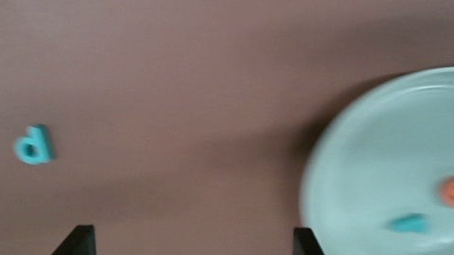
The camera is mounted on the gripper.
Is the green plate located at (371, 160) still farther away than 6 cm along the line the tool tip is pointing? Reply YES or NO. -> YES.
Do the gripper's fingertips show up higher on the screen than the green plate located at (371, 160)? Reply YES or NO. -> NO.
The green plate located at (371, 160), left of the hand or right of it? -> Right.
